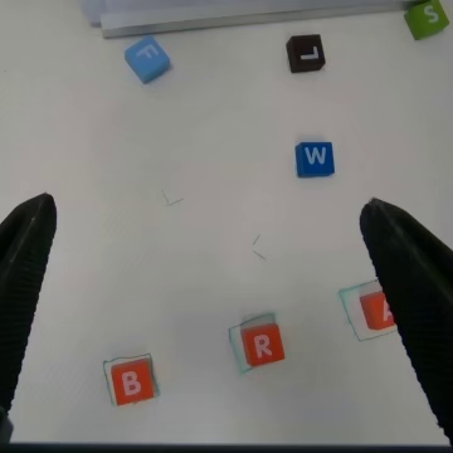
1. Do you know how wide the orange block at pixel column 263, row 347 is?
Around 0.032 m, I'd say.
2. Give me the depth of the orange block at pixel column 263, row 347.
That's 0.336 m.
